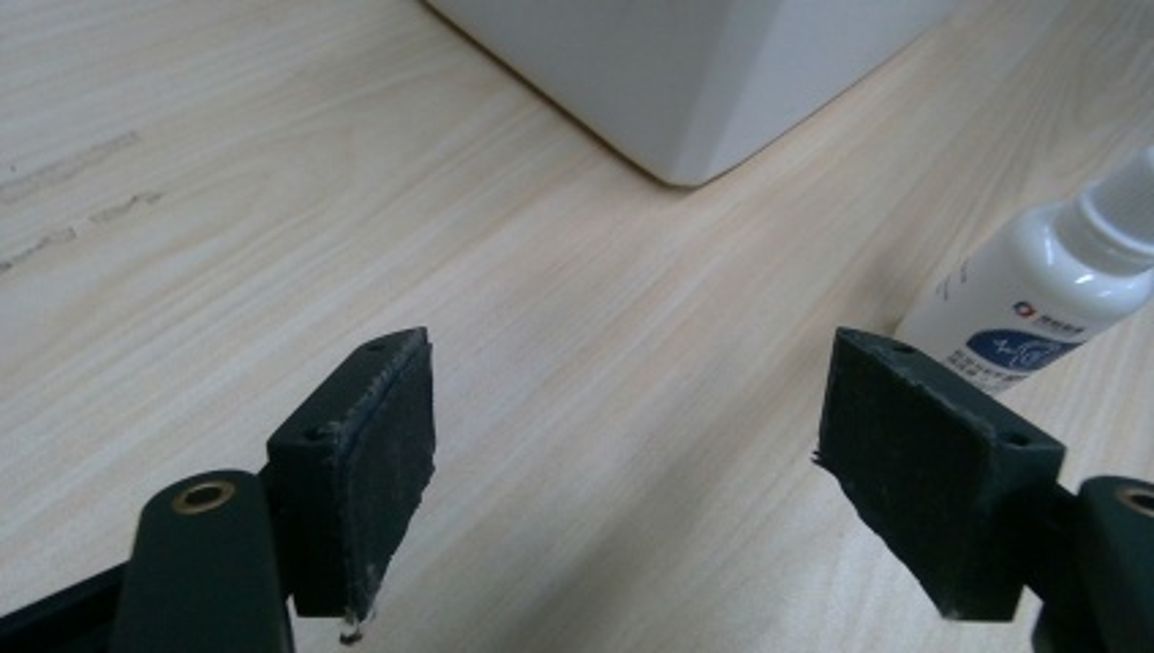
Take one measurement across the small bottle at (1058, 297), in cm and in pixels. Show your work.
Real size ≈ 3.0 cm
Opposite edges: (1011, 221), (1084, 339)
Size in pixels = sqrt((1084 - 1011)^2 + (339 - 221)^2) = 139 px
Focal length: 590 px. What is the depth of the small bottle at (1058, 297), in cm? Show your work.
Distance from the camera = focal length * real size / size in pixels = 590 * 3.0 / 139 = 12.7 cm
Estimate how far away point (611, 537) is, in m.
0.13
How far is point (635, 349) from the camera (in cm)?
16.1
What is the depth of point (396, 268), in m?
0.17
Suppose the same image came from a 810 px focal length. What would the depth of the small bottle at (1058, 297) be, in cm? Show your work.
Distance from the camera = focal length * real size / size in pixels = 810 * 3.0 / 139 = 17.5 cm
